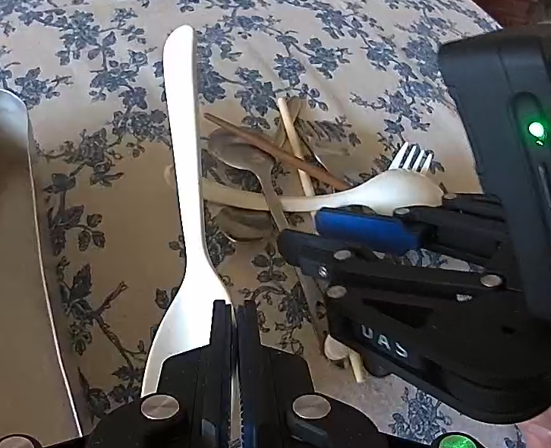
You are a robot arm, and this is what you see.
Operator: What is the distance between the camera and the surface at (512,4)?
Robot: Looks like 106.4 cm.
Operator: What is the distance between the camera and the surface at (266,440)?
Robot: Looks like 7.5 cm.
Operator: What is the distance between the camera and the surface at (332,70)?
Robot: Looks like 35.7 cm.
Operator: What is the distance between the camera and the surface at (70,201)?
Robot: Looks like 23.7 cm.
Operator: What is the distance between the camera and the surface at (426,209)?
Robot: Looks like 21.8 cm.
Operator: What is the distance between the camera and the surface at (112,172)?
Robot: Looks like 25.4 cm.
